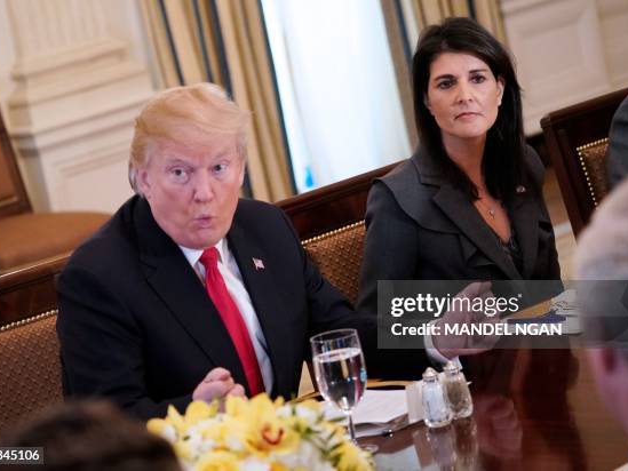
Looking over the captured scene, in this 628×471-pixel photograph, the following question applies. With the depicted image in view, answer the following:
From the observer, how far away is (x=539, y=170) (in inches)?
225

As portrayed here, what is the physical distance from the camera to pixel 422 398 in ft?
12.0

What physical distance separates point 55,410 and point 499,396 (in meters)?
2.43

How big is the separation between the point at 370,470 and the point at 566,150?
10.1 feet

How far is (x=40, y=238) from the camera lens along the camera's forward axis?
344 inches

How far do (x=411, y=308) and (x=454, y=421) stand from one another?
1.49 metres

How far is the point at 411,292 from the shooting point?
17.4 ft

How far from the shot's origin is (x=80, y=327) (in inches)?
167

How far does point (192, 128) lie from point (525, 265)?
1.38 metres

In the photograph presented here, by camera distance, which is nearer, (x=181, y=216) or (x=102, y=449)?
(x=102, y=449)

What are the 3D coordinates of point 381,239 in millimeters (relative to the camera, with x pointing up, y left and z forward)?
(-10, -163, 5181)

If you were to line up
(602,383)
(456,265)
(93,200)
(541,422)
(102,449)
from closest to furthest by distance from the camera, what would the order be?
(102,449), (602,383), (541,422), (456,265), (93,200)

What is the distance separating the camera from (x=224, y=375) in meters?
3.77

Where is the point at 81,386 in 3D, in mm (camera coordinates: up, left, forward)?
(-297, 454, 4206)

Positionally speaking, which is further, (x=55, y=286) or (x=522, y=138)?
(x=522, y=138)

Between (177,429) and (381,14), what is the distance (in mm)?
9090

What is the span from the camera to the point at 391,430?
3.68 m

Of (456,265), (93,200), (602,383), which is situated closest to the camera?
(602,383)

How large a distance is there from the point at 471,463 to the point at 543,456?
11cm

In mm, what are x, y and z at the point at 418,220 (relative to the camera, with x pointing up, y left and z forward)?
(38, -256, 5289)

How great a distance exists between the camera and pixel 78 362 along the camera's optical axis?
166 inches

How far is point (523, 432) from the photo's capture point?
3500 mm
